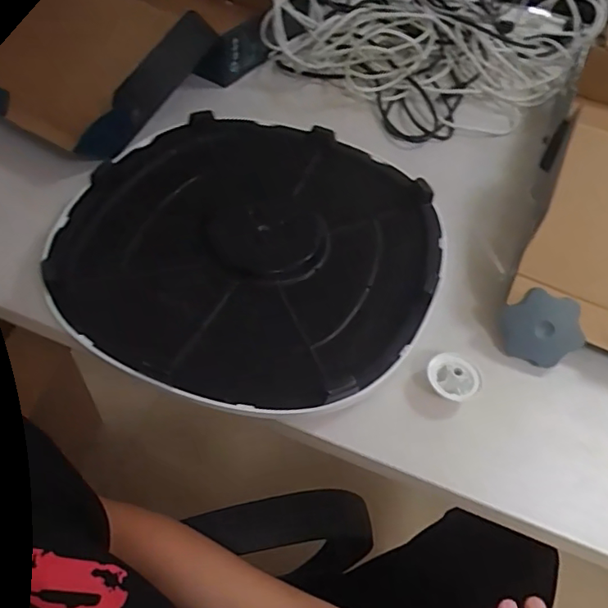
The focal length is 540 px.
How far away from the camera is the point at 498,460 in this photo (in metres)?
0.483

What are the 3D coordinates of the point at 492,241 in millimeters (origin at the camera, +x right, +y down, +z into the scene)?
(229, -76, 653)

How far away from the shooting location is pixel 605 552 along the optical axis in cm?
44.0

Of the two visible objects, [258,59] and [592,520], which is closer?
[592,520]

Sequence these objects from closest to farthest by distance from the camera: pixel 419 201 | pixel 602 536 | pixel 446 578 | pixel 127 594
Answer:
1. pixel 127 594
2. pixel 602 536
3. pixel 419 201
4. pixel 446 578

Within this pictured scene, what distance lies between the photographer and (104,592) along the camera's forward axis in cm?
30.9

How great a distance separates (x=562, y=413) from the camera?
513mm

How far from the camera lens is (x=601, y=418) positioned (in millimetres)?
512

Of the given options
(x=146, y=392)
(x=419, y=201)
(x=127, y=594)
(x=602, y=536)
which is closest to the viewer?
(x=127, y=594)

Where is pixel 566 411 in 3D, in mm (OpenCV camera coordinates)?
(252, 103, 515)

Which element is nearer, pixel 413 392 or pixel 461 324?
pixel 413 392

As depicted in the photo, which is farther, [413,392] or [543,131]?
[543,131]

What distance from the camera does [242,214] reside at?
2.015ft

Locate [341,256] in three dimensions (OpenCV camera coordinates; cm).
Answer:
(4.2, -5.4, 60.0)

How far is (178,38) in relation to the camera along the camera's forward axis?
75.4cm

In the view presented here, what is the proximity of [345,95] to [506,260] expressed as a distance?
0.382 metres

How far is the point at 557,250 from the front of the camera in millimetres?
707

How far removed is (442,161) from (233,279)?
1.191 feet

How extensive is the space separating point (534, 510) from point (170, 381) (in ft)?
1.075

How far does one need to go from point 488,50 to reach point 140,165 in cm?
61.9

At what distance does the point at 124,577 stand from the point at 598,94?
92.0 cm

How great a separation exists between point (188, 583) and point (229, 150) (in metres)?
0.490

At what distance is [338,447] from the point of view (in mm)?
468
